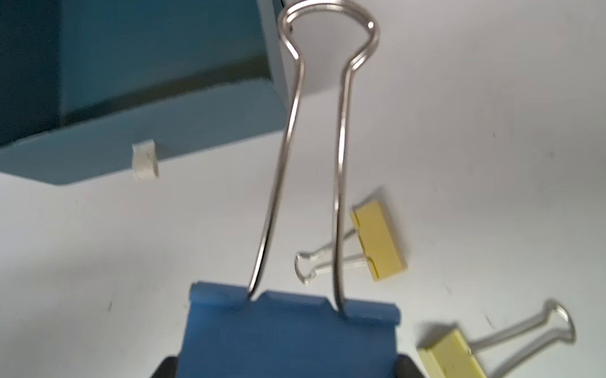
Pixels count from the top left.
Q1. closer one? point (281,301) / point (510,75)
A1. point (281,301)

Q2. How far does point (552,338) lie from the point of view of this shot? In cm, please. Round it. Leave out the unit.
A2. 27

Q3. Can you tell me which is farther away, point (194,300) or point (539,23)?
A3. point (539,23)

